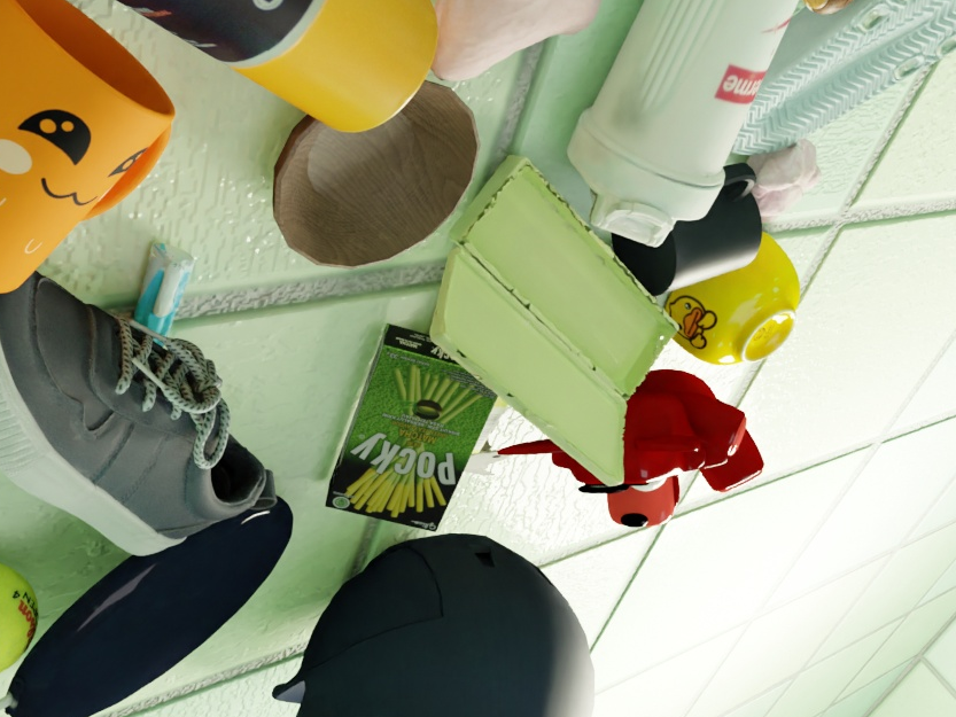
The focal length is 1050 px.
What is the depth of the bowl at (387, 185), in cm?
55.0
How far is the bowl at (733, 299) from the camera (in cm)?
85.8
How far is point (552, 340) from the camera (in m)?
0.635
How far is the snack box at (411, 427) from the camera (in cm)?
70.6
